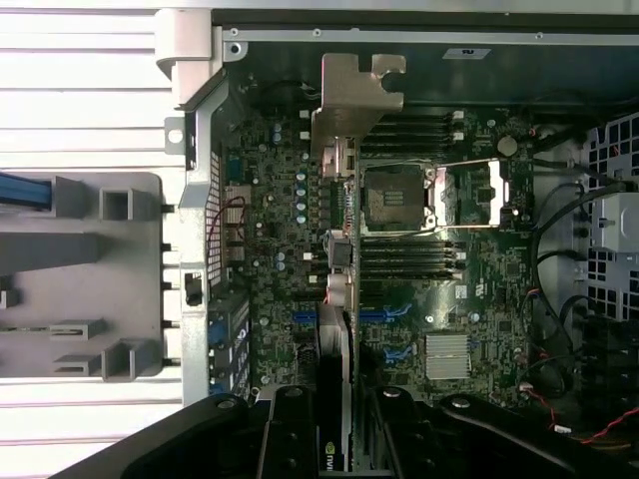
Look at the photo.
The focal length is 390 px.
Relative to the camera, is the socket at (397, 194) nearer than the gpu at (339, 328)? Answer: nope
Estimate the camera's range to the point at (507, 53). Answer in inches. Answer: 10.5 inches
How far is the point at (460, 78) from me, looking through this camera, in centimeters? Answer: 32.2 centimeters
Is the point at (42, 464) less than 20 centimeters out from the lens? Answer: nope
